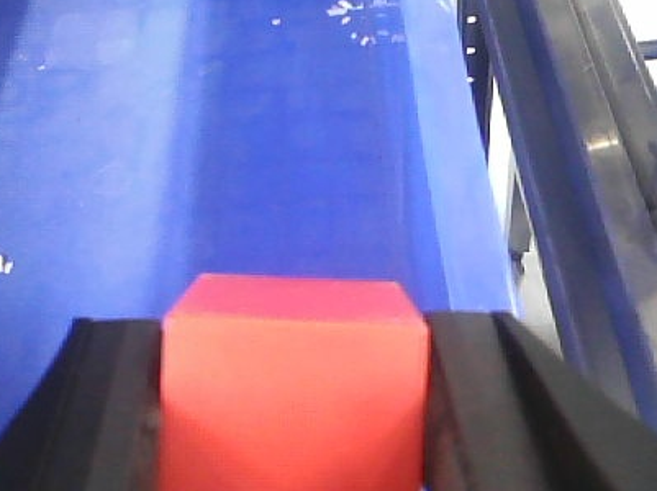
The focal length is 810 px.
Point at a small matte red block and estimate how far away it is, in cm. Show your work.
Position in the image: (295, 378)
Edge pixels: (163, 422), (422, 427)
Span in the image = sqrt((422 - 163)^2 + (427 - 422)^2) = 259 px
Real span ≈ 3.2 cm
Depth = focal length * real span / span in the image = 810 * 3.2 / 259 = 10.0 cm
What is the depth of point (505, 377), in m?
0.10
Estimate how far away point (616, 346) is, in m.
0.38
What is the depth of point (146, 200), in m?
0.45
